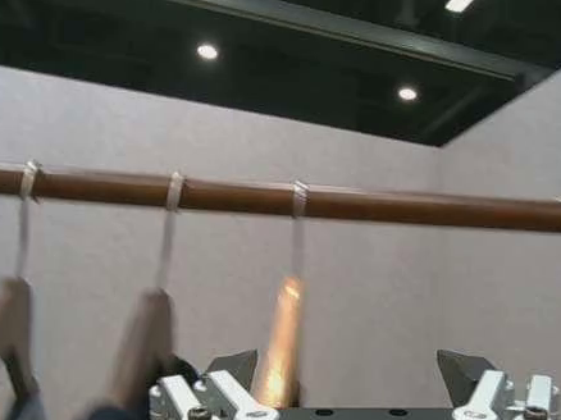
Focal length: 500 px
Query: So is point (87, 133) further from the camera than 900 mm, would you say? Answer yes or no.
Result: yes
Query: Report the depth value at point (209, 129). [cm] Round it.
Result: 112 cm
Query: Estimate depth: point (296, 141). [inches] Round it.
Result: 46 in
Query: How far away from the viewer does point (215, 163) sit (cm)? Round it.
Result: 111 cm
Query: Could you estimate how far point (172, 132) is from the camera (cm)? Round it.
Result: 111 cm
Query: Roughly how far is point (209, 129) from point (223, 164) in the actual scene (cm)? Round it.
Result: 8 cm
